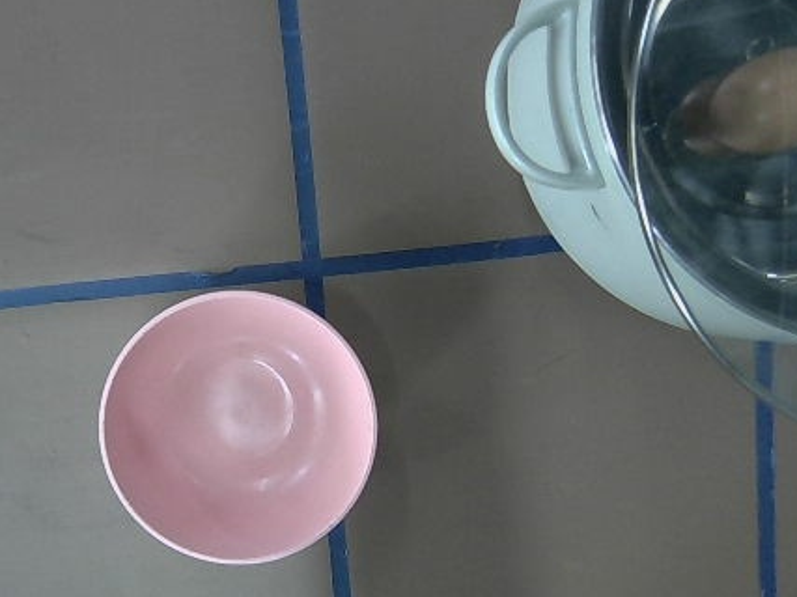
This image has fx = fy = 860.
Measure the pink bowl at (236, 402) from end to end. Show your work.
Physical size ≈ 13.3 cm
Opposite edges: (99, 427), (376, 427)
Apparent size = 376 - 99 = 277 px
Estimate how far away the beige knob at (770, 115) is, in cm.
39.8
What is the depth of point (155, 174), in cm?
45.2
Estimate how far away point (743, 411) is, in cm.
47.0
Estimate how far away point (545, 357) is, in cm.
46.6
